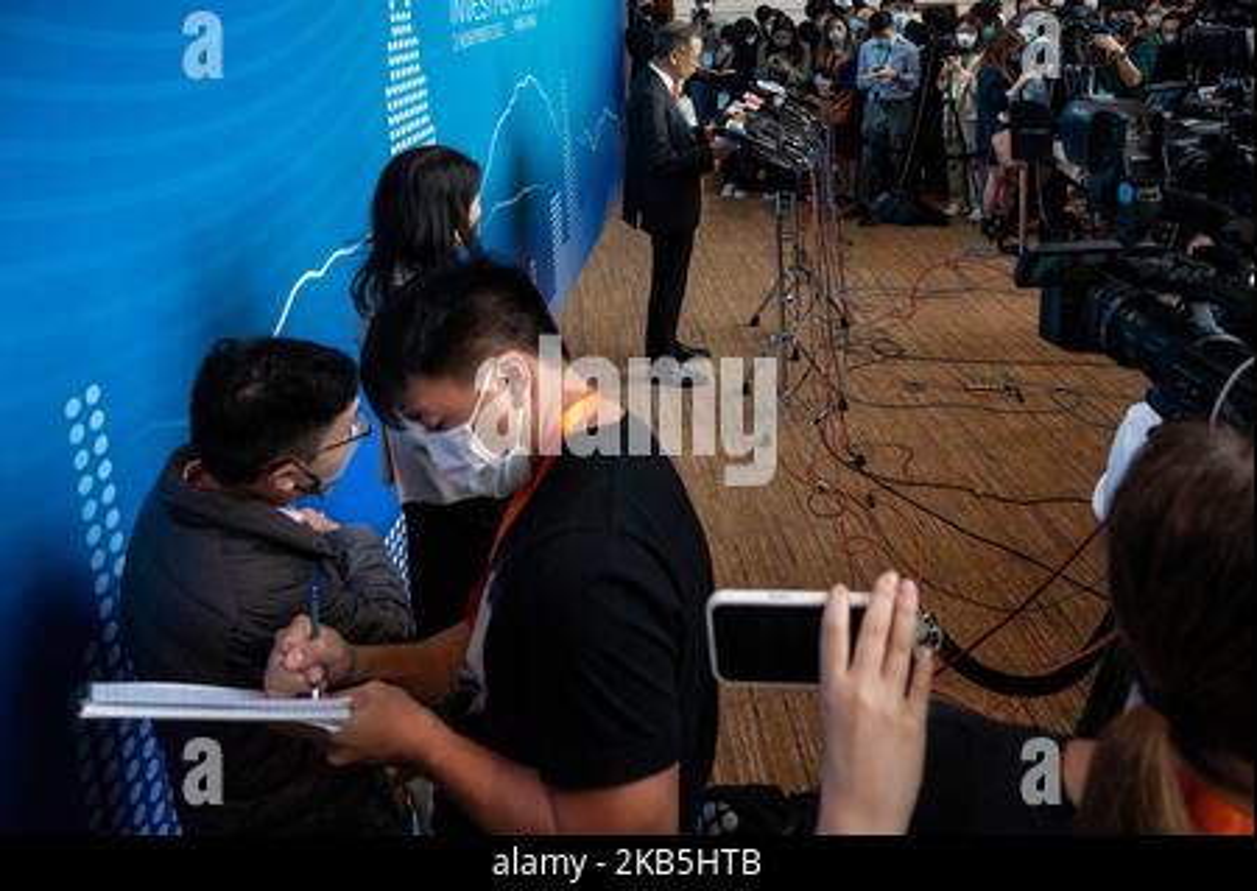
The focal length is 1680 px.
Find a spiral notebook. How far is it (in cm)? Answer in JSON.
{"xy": [208, 705], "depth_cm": 200.4}
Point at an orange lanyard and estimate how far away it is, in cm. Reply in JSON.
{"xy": [523, 498], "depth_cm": 205.2}
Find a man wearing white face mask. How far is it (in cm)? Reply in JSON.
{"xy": [548, 596], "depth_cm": 188.5}
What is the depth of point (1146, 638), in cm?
163.7
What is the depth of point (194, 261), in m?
2.746
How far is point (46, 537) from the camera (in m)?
2.278
